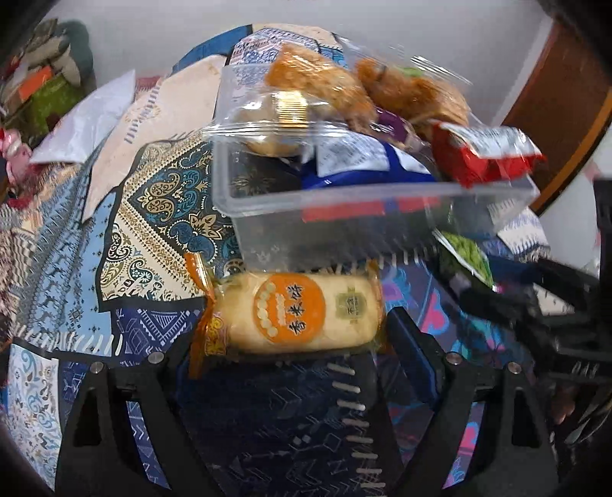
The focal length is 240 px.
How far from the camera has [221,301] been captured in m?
0.094

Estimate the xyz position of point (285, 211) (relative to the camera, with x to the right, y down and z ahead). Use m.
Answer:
(-0.007, -0.012, 0.082)

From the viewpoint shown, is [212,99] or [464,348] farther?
[212,99]

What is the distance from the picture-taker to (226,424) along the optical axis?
82mm

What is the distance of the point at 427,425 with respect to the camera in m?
0.090

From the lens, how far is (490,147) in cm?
9.4

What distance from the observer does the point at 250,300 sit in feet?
0.304

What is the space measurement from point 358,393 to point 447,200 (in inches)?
4.18

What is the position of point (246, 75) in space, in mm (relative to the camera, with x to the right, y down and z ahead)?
(-45, -128, 137)

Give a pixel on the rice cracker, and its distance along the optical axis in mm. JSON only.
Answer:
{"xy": [295, 312], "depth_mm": 95}

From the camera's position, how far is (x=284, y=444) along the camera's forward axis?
7.9cm

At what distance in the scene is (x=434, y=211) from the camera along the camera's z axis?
0.111 metres

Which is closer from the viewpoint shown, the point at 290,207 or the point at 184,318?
the point at 290,207

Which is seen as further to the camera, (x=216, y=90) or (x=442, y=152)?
(x=216, y=90)

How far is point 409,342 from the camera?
0.082 metres

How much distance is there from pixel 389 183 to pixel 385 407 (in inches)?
4.43

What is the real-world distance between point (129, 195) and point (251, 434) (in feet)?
0.615

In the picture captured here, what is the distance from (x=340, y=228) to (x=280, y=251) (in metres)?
0.029
